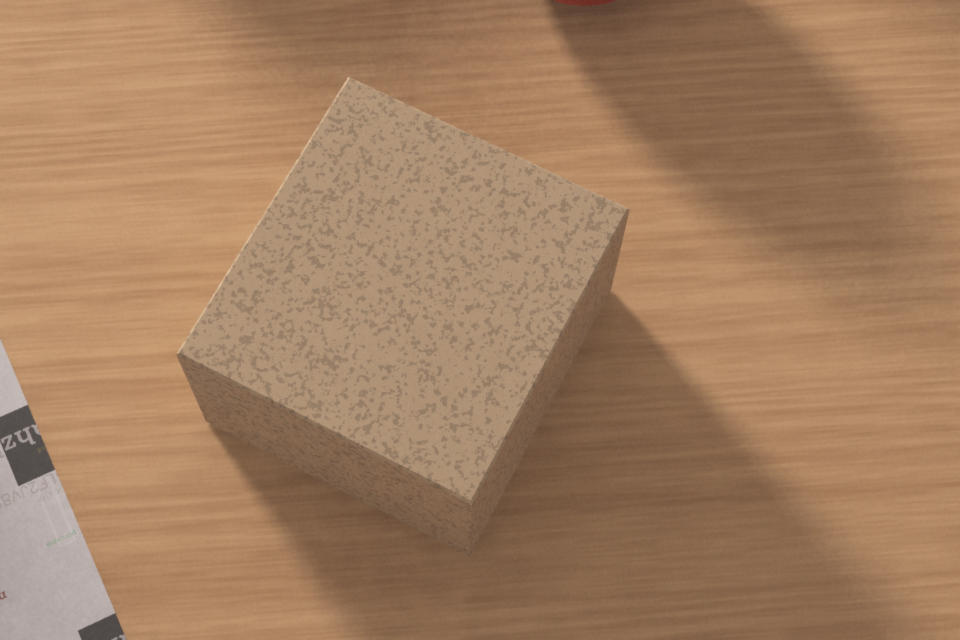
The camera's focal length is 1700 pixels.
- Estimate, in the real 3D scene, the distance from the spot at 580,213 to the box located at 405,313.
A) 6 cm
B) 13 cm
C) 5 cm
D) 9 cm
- A)
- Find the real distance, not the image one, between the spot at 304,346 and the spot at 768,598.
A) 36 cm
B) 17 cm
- B)
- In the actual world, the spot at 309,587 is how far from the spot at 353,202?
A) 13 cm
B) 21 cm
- A)
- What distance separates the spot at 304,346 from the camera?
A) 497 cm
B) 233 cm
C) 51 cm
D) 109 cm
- C)
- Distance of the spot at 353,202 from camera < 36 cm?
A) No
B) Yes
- A)
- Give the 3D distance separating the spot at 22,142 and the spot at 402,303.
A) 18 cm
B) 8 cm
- A)
